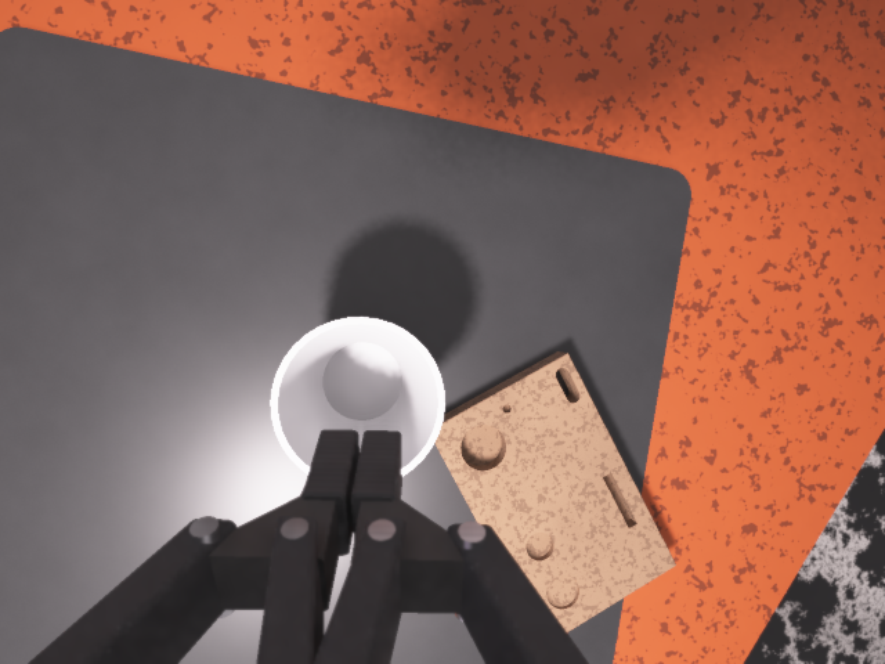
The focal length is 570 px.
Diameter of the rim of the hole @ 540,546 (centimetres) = 1.7
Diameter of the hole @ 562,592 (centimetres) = 2.1
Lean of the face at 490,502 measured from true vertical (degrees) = 90
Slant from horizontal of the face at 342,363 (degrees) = 0
